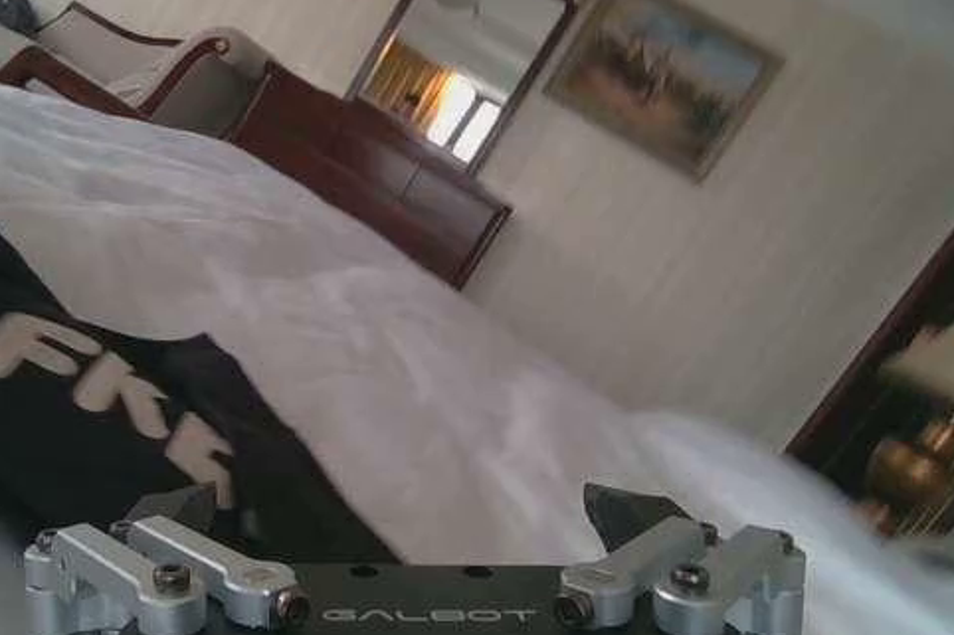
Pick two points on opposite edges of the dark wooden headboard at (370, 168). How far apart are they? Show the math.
True span: about 112.2 cm
Edges: (257, 94), (487, 244)
Apparent span = sqrt((487 - 257)^2 + (244 - 94)^2) = 275 px
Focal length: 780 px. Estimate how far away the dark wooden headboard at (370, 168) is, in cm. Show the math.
Depth = focal length * true span / apparent span = 780 * 112.2 / 275 = 318.2 cm
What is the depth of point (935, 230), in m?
3.17
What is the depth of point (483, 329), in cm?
126.5
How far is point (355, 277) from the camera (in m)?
1.02
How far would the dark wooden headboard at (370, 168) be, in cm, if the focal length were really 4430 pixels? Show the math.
Depth = focal length * true span / apparent span = 4430 * 112.2 / 275 = 1807.4 cm
